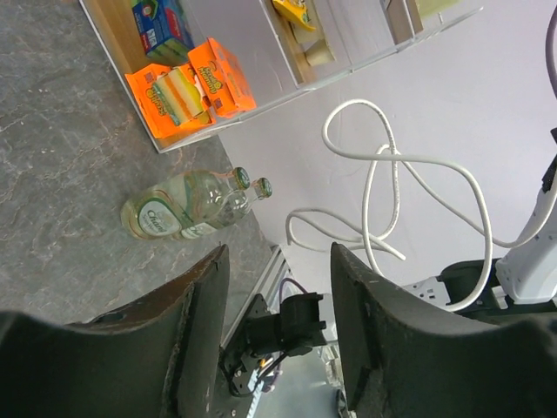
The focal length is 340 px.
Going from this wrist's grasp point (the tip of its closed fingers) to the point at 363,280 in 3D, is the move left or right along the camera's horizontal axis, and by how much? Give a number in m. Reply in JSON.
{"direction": "right", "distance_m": 0.026}

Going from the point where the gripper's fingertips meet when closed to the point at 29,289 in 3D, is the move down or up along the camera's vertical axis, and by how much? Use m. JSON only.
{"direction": "down", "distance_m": 0.052}

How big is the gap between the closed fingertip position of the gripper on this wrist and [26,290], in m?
0.28

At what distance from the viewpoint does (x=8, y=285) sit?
0.29 m

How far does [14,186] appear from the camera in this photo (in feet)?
1.05

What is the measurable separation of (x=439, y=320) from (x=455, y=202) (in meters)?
0.78

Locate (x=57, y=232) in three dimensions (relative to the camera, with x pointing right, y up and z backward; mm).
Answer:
(-231, -24, -345)

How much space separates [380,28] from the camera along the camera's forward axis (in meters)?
0.62

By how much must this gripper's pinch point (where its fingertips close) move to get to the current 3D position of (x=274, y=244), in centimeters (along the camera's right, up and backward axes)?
(-2.2, -6.8, -72.2)

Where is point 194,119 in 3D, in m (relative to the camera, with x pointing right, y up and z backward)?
(-0.136, 0.136, -0.516)

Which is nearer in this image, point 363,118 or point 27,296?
point 27,296

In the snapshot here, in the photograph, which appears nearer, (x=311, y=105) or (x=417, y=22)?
(x=417, y=22)

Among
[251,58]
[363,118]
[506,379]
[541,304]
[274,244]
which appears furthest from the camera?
[274,244]

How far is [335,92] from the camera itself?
72.1 cm

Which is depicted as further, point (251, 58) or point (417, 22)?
point (251, 58)

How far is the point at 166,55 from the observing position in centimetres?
57.7

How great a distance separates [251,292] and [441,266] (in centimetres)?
47.2

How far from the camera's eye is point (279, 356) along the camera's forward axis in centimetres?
62.3

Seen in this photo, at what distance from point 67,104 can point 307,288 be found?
27.39 inches

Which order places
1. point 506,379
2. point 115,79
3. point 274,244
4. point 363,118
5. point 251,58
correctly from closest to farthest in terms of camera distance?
point 506,379 → point 115,79 → point 251,58 → point 363,118 → point 274,244

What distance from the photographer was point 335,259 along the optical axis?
133 mm

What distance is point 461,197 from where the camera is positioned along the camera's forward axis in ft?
2.47

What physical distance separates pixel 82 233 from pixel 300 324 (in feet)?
1.08

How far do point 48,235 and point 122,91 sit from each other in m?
0.27

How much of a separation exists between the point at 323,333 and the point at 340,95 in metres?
0.48

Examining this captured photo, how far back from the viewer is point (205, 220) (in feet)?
1.38

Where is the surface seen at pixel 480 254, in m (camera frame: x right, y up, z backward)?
(0.463, -0.106, -0.796)
